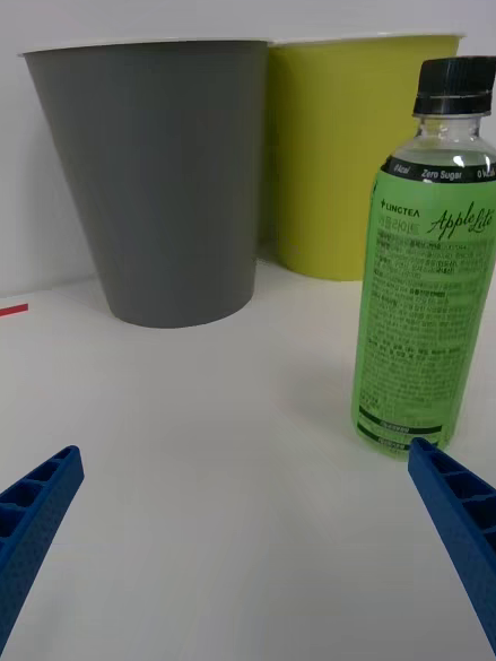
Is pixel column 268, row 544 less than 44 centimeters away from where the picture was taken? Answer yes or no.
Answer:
yes
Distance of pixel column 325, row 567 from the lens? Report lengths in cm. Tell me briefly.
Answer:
Its depth is about 20.6 centimeters.
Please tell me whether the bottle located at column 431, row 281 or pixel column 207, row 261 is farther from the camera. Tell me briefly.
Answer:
Pixel column 207, row 261, I'd say.
